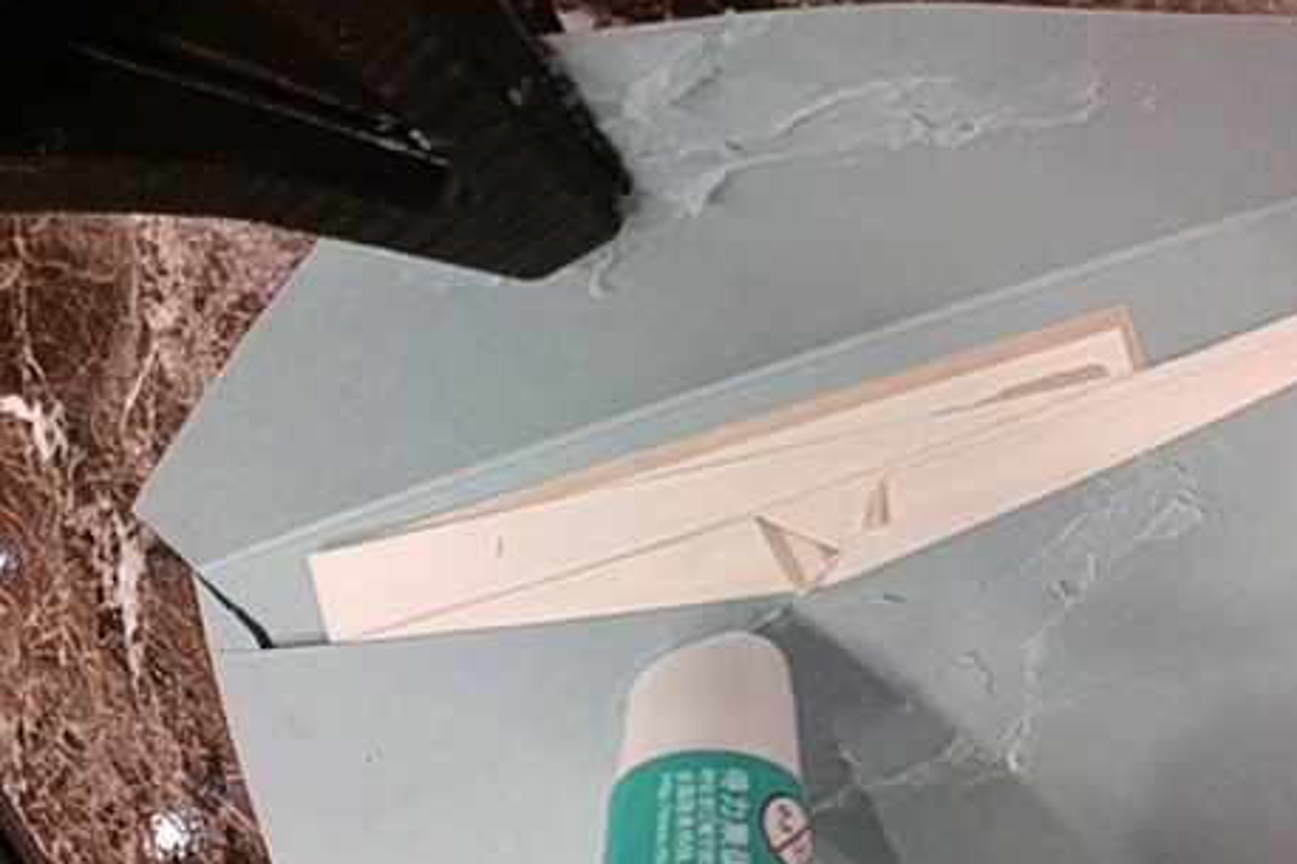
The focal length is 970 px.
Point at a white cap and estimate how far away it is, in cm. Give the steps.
Location: (720, 692)
Edges: (627, 705), (794, 705)
Span in pixels = 794 - 627 = 167 px
Physical span ≈ 1.9 cm
Depth = focal length * physical span / span in pixels = 970 * 1.9 / 167 = 11.0 cm
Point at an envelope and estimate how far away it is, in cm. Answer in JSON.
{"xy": [1224, 752], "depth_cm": 10.7}
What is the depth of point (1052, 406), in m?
0.11
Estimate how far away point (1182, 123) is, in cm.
9.3
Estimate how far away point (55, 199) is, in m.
0.07
